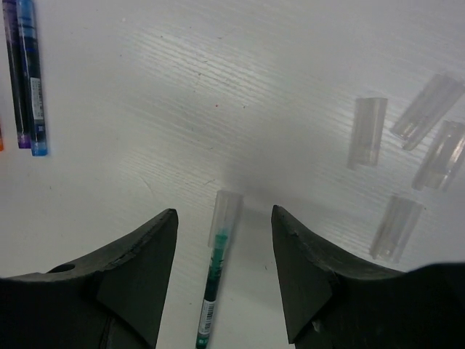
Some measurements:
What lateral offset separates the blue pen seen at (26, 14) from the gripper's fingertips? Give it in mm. From here, 137 mm left.
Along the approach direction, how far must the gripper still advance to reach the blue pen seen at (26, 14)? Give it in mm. 132 mm along the approach axis.
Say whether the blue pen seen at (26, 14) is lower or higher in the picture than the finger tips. In the picture, the blue pen seen at (26, 14) appears higher than the finger tips.
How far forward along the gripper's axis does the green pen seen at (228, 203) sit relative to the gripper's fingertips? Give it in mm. Approx. 33 mm.
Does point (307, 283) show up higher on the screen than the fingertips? No.
